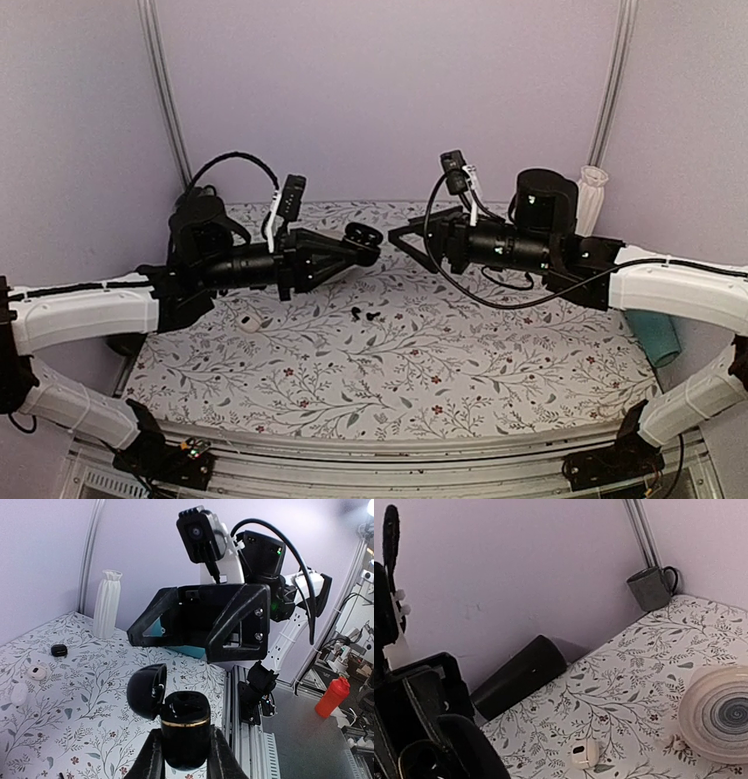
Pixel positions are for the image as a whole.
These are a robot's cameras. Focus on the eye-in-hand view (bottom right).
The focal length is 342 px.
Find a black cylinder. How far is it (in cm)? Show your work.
Position in the image: (519, 676)
Endpoints: (480, 712), (557, 648)
Apparent span = sqrt((557 - 480)^2 + (712 - 648)^2) = 100 px
Physical span: about 21.2 cm
Depth = focal length * physical span / apparent span = 342 * 21.2 / 100 = 72.5 cm
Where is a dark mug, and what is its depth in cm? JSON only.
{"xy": [652, 588], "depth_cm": 76.9}
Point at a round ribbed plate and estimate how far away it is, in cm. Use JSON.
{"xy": [737, 712], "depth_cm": 44.5}
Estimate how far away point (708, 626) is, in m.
0.651
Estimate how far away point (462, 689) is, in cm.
23.4
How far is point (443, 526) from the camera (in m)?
0.613
